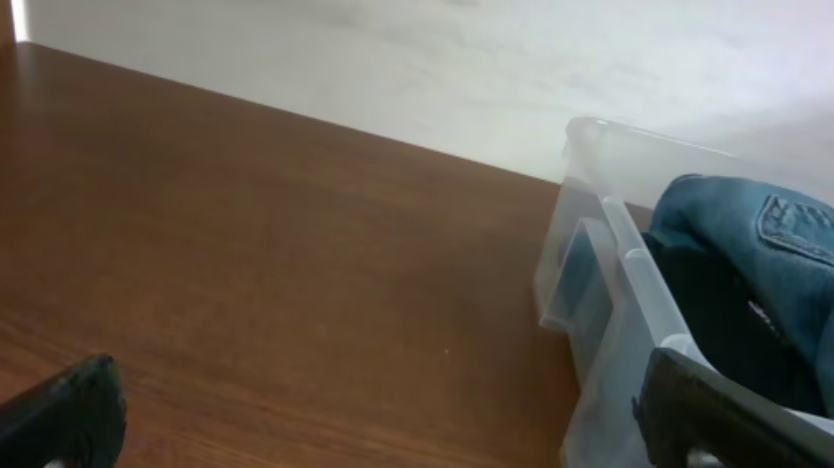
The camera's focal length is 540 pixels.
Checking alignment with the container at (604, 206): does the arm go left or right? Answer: right
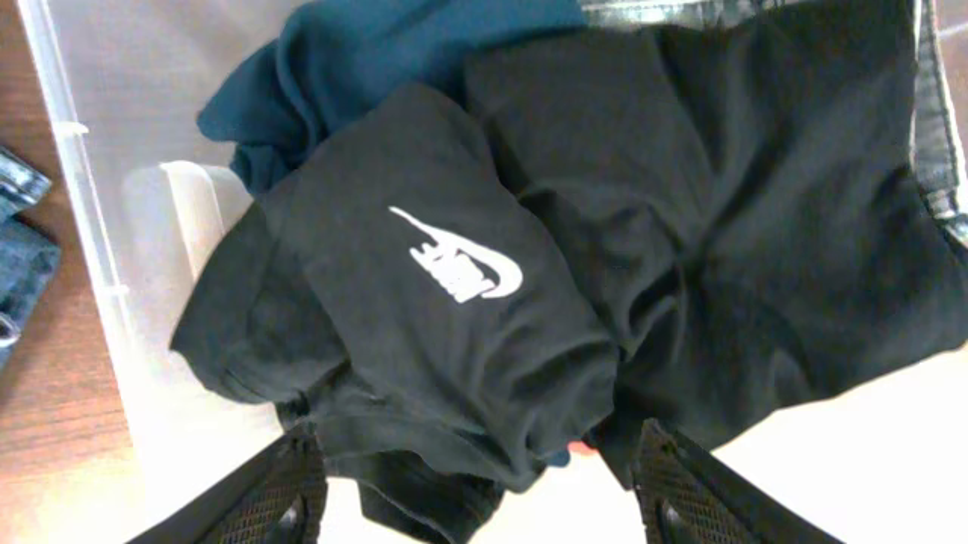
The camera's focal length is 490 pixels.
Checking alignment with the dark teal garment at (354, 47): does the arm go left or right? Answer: left
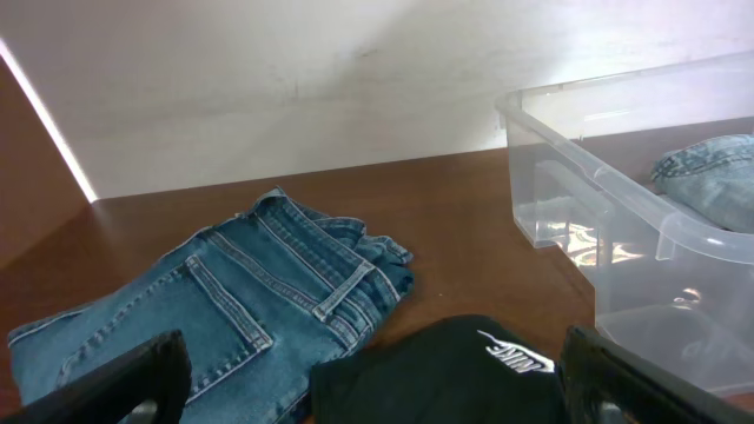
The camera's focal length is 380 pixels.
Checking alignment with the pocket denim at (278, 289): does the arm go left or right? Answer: left
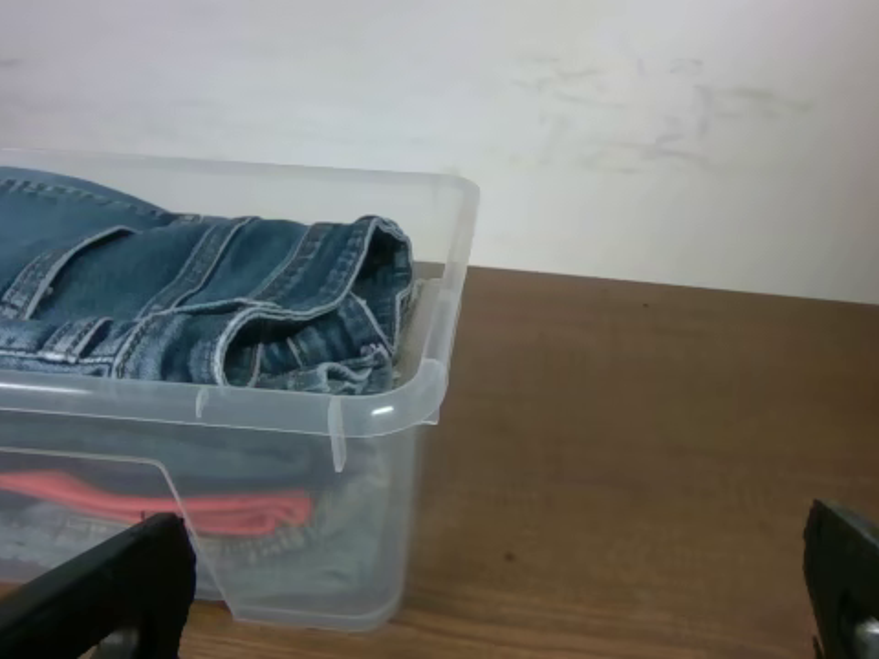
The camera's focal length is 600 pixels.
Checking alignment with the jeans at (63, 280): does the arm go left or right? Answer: left
